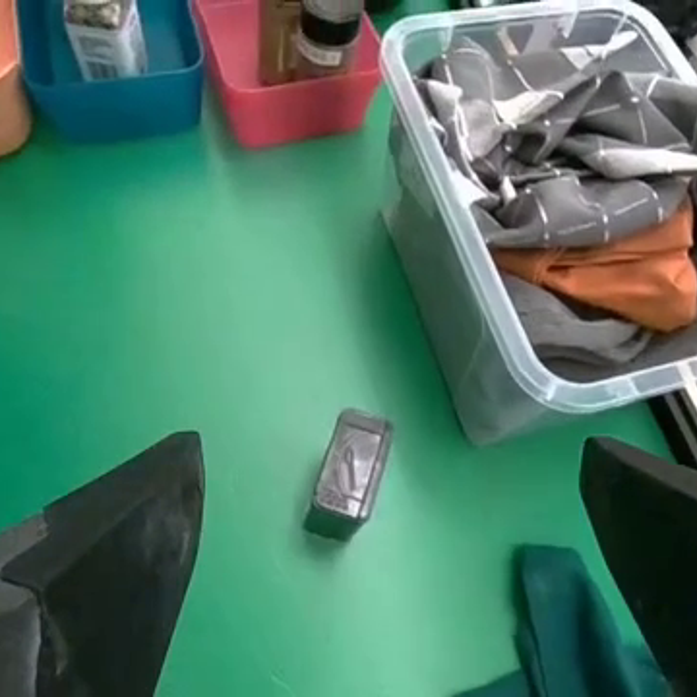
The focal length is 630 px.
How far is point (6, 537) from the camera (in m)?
0.067
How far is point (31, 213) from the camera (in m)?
0.467
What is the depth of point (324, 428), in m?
0.423
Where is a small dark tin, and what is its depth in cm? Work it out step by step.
Location: (349, 471)
Endpoints: (320, 467), (381, 485)
Span in the image = sqrt((381 - 320)**2 + (485 - 467)**2) = 64 px
Actual span ~ 3.3 cm
Depth = focal length * actual span / span in the image = 630 * 3.3 / 64 = 32.5 cm
